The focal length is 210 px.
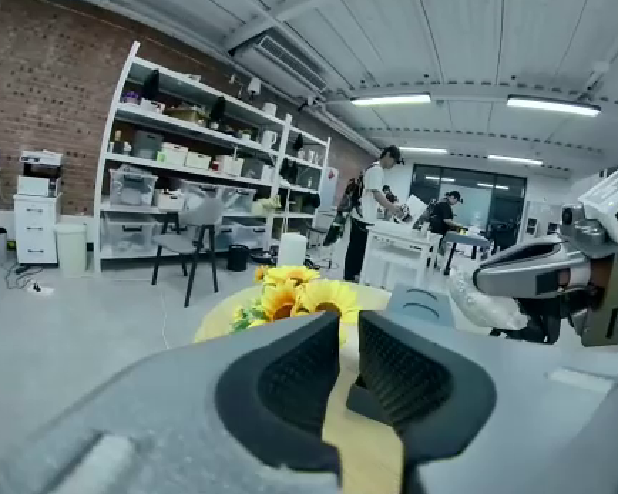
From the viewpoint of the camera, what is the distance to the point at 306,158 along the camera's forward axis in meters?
3.25

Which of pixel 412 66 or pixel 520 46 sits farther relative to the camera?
pixel 412 66

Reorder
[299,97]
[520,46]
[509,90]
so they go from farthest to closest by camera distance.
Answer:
[299,97], [509,90], [520,46]

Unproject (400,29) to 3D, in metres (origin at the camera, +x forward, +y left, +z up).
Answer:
(1.415, -0.887, 2.267)

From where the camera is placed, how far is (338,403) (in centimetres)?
28.6

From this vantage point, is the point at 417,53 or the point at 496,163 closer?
the point at 417,53

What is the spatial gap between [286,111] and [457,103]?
2916mm

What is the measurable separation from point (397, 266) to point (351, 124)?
391.9cm

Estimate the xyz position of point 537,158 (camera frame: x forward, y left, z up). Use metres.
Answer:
(2.871, -4.991, 1.754)

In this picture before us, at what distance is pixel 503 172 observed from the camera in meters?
3.73

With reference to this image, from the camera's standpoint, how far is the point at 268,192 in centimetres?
304.8

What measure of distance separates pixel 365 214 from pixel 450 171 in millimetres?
4037

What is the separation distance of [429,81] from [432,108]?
919 millimetres

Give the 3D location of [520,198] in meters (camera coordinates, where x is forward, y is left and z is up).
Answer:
(3.756, -5.255, 1.012)

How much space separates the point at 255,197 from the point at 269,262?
96.2 cm

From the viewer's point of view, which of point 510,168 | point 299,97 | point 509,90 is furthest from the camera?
point 510,168

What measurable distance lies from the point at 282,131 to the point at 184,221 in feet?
5.81

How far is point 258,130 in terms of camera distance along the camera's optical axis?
9.593ft

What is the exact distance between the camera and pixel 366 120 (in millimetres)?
4240

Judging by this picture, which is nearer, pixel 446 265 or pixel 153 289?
pixel 153 289

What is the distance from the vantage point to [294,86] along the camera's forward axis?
277.9cm

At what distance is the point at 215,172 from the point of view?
2255 millimetres

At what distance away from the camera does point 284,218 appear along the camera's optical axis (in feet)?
10.29
